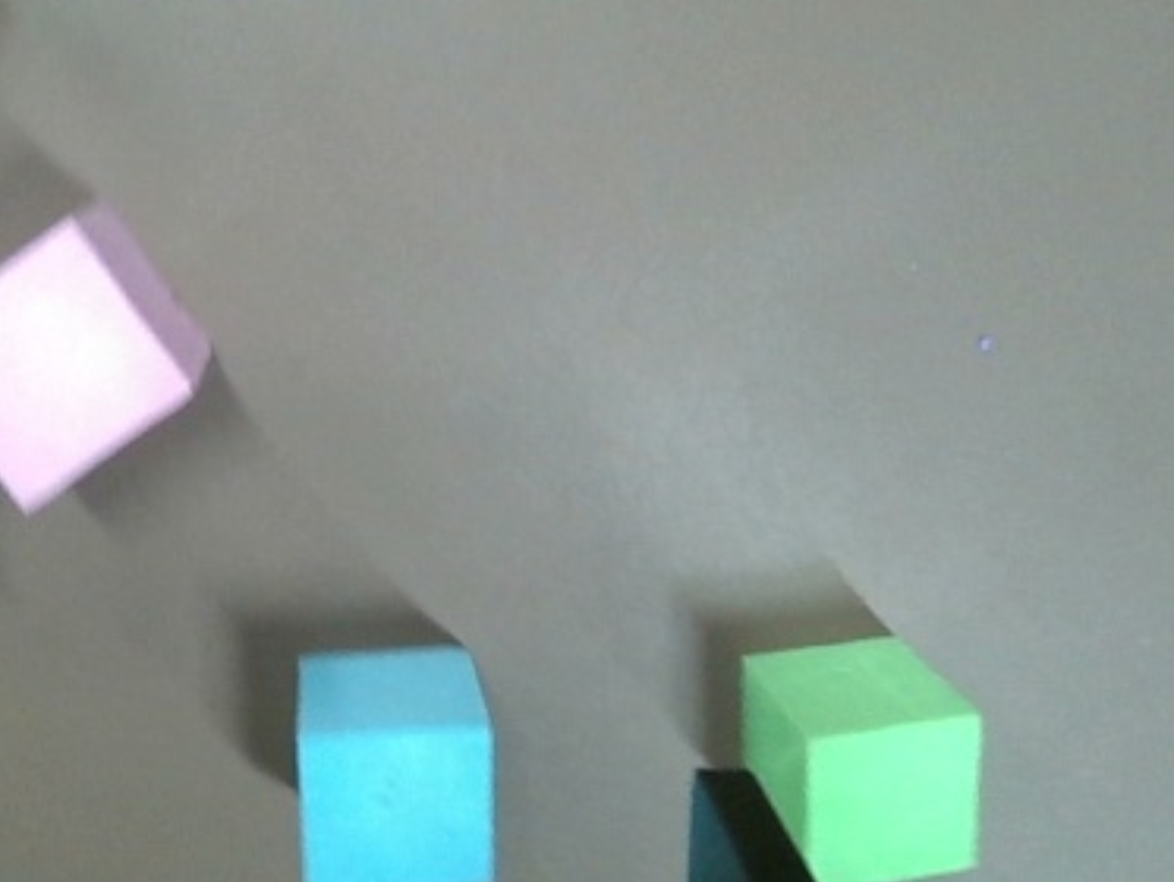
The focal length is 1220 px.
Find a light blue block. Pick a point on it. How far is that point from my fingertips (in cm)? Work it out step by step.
Where the fingertips would meet: pixel (332, 830), depth ≈ 16.4 cm
Light blue block: pixel (388, 719), depth ≈ 39.6 cm
Forward = object depth - fingertip depth = 39.6 - 16.4 = 23.2 cm
Right of the fingertips ≈ 0.4 cm
Down from the fingertips ≈ 5.1 cm
Total distance = sqrt(forward^2 + right^2 + down^2) = sqrt(23.2^2 + 0.4^2 + 5.1^2) = 23.8 cm
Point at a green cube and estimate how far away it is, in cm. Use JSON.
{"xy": [857, 735], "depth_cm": 40.0}
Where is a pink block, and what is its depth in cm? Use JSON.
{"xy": [67, 354], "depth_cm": 35.1}
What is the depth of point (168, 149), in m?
0.399
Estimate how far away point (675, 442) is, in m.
0.435
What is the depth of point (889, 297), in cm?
43.0
